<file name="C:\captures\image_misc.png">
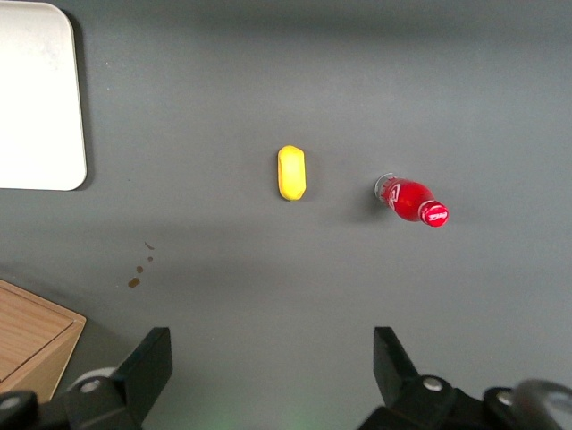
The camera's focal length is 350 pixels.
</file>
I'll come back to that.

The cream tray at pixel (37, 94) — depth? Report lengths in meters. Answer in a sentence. I'd say 0.511 meters.
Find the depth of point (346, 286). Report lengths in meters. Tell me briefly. About 0.592 meters.
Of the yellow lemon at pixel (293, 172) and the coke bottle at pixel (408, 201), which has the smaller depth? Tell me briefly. The coke bottle, I think.
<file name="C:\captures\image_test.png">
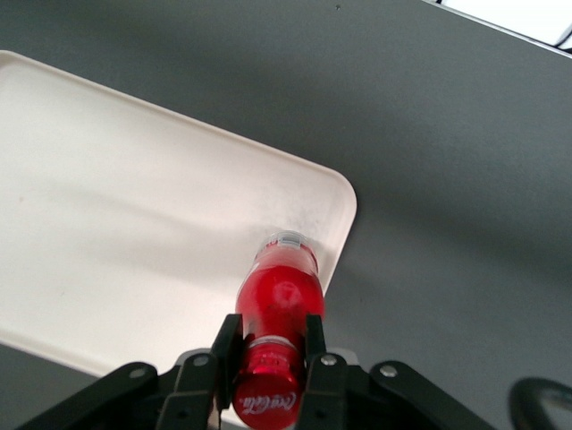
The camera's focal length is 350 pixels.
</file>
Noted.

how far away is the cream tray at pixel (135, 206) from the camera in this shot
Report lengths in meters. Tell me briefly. Close to 0.333 meters.
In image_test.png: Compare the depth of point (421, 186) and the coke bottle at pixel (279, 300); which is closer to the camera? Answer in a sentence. The nearer one is the coke bottle at pixel (279, 300).
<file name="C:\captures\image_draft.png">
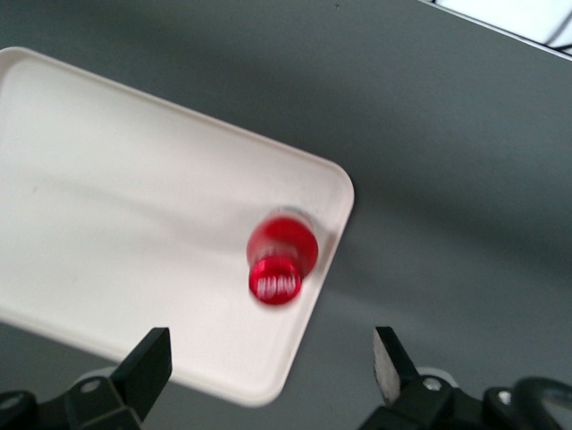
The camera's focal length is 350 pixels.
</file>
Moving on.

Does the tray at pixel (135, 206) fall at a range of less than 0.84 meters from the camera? yep
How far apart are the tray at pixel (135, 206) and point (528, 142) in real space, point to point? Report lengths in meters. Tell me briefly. 0.404 meters or so.
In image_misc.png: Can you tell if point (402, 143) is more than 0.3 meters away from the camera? yep
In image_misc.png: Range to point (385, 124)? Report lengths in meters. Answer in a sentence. Its depth is about 0.533 meters.
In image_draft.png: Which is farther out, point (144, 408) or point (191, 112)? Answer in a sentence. Point (191, 112), it's more distant.
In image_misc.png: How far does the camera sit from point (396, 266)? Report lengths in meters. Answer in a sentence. Point (396, 266) sits about 0.586 meters away.
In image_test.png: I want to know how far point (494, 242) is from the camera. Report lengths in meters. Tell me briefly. About 0.339 meters from the camera.
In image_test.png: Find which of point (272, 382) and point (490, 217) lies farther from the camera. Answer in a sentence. My answer is point (490, 217).
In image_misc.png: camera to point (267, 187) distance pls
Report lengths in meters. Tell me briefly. 0.551 meters or so.
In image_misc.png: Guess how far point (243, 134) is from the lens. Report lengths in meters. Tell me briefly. Maybe 0.532 meters.
